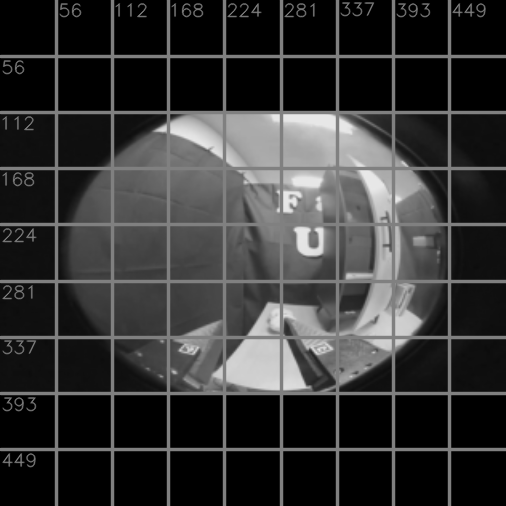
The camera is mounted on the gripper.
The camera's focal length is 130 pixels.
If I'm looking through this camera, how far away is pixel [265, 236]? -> 36.6 inches.
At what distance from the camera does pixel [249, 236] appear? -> 37.0 inches.
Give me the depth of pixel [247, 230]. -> 37.3 inches.
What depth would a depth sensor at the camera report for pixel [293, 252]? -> 33.9 inches.
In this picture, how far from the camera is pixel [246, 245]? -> 37.0 inches.
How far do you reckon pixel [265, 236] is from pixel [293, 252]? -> 9.7 inches.
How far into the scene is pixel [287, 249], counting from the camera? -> 34.3 inches.
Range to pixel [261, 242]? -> 36.0 inches.
